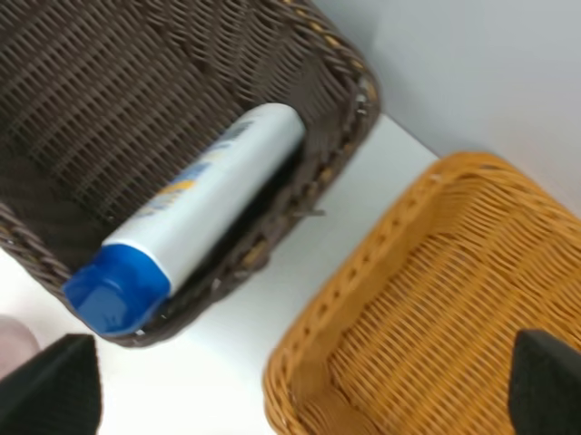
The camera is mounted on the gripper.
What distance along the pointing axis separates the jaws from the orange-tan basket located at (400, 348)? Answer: 19.1 centimetres
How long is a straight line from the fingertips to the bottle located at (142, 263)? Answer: 12.8 centimetres
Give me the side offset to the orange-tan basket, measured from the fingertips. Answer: right 6.6 centimetres
